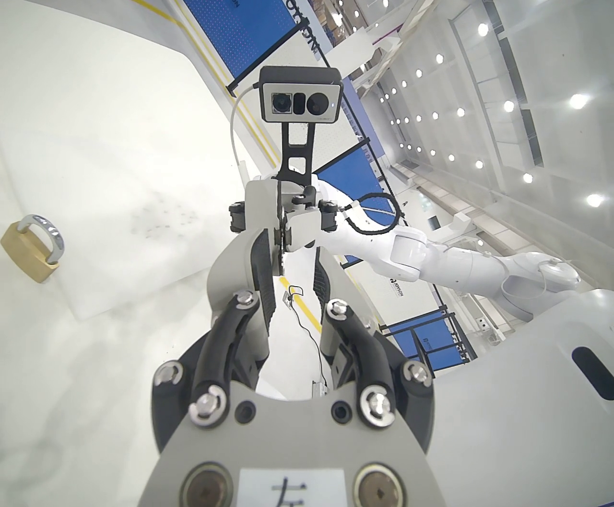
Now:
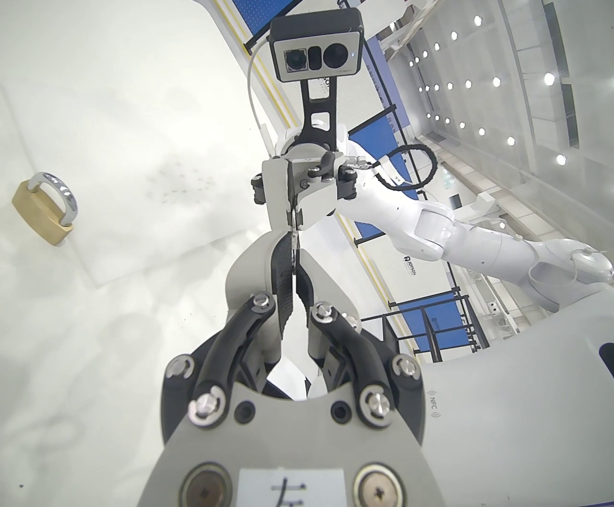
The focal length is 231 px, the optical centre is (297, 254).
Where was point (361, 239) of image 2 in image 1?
[346, 264]
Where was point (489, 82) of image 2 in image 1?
[454, 113]
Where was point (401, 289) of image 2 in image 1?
[391, 311]
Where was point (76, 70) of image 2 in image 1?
[65, 119]
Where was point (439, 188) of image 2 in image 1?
[417, 211]
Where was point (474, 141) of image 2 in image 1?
[445, 167]
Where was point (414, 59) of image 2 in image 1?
[384, 96]
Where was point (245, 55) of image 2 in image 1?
[228, 97]
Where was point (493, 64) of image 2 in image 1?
[456, 96]
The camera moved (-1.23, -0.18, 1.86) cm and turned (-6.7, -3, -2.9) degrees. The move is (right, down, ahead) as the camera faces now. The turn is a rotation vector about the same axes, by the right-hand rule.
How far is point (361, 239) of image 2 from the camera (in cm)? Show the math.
Match in image 1: (346, 264)
Lens distortion: small
Without the rotation = (346, 264) rotated by (6.7, 3, 2.9) degrees = (359, 240)
Shift in x = 359 - 361 = -2 px, too small to triangulate
Estimated depth ≈ 357.9 cm
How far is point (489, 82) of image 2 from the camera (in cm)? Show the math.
Match in image 1: (454, 113)
Lens distortion: too large to triangulate
Estimated depth ≈ 400.7 cm
